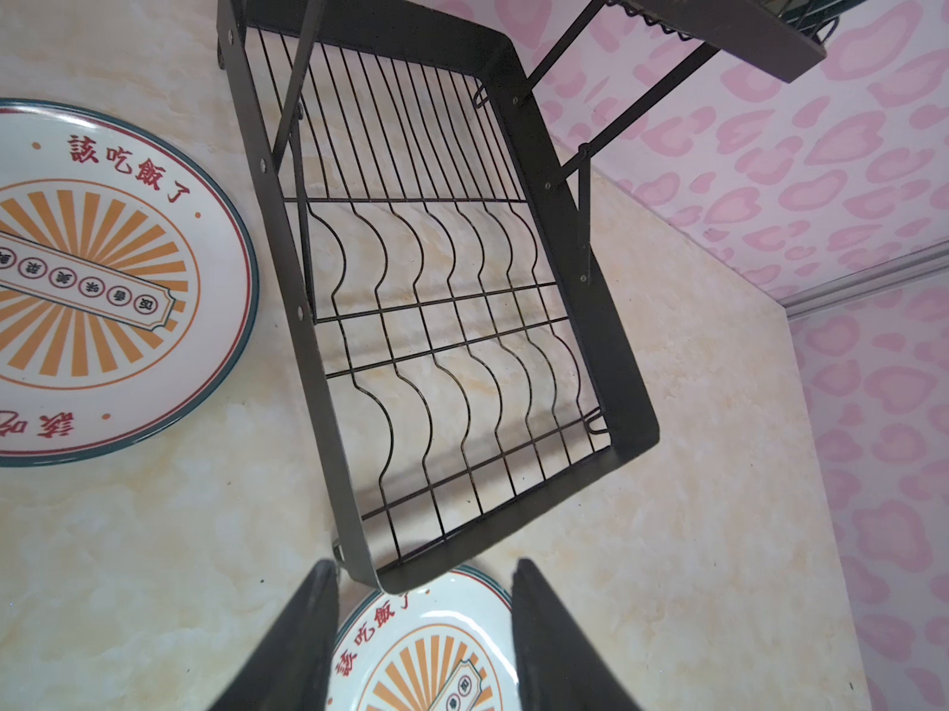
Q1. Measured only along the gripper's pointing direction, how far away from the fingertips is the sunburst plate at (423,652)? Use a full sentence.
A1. Ignoring sideways offset, the sunburst plate at (423,652) is ahead of the fingertips along the tool axis by 3.7 in.

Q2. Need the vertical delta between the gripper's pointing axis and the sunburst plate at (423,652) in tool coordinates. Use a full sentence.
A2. In the end effector frame, the vertical misalignment between the approach axis and the sunburst plate at (423,652) is 8.1 in down.

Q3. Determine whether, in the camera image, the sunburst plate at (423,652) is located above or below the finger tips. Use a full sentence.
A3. In the camera image, the sunburst plate at (423,652) is below the finger tips.

